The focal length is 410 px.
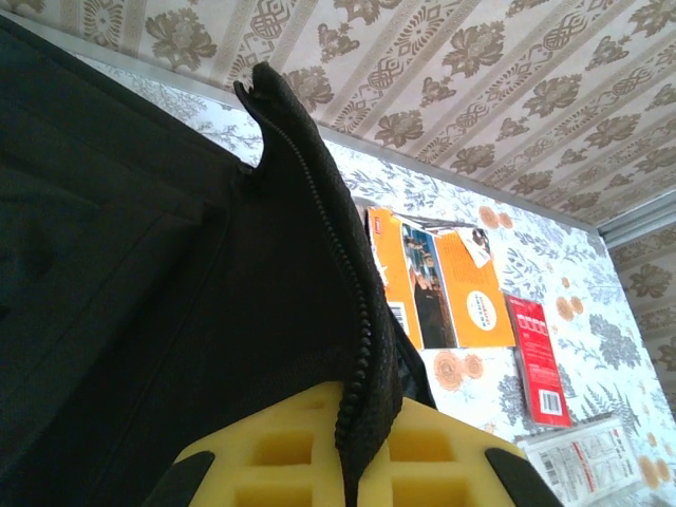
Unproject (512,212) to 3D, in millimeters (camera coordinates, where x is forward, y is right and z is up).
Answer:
(659, 275, 66)

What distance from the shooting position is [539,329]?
0.55 m

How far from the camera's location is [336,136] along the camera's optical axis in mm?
527

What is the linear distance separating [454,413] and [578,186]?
0.50 m

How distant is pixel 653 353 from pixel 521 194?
0.39 metres

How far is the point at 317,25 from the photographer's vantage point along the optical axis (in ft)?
1.36

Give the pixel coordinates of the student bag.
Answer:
(148, 306)

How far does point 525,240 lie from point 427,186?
0.20 m

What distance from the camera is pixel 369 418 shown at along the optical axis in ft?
0.21

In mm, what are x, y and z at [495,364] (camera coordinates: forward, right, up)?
(490, 185, -133)

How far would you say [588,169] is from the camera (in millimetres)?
667

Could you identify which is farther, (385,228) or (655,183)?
(655,183)

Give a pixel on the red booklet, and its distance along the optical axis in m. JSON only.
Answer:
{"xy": [534, 359], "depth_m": 0.513}

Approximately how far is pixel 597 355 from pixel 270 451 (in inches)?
26.88

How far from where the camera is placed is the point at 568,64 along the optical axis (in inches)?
18.80

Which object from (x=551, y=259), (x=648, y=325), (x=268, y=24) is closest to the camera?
(x=268, y=24)

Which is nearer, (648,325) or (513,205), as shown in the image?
(513,205)

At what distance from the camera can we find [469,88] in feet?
1.64

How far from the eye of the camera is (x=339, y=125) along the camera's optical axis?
0.54 meters
